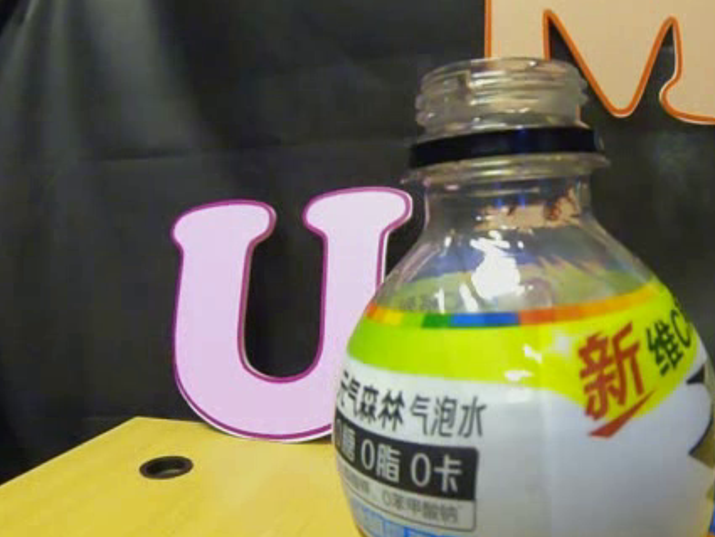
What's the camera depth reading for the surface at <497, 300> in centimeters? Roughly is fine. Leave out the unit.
7
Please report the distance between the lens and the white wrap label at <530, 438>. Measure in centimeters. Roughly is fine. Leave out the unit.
6
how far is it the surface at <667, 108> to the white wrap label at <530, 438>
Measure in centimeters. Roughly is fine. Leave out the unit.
60
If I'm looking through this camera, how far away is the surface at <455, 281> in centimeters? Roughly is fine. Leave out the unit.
8
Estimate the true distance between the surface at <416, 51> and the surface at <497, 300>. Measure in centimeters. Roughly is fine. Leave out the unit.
59
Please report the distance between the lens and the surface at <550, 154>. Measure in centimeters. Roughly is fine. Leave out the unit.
8
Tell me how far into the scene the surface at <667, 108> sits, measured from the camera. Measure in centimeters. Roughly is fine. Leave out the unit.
51
